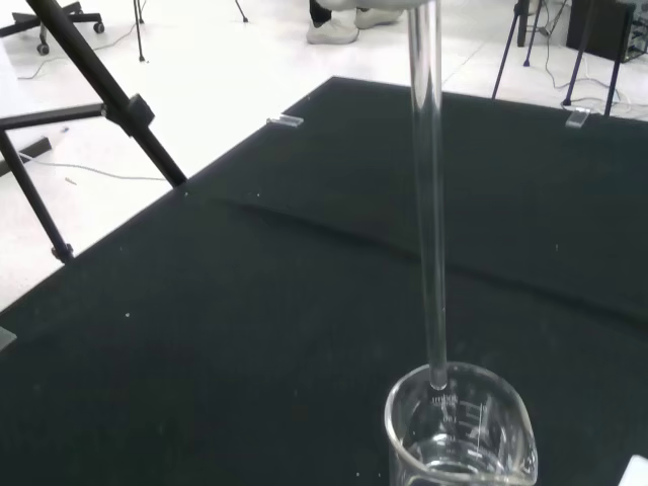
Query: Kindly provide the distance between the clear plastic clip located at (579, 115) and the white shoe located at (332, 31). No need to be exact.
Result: 2.49 m
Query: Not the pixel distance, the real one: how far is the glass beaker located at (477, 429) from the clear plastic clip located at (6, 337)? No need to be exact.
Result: 0.39 m
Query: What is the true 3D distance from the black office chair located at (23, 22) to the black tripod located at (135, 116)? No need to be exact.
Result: 3.28 m
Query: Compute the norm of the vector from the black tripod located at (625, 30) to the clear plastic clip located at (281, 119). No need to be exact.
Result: 1.95 m
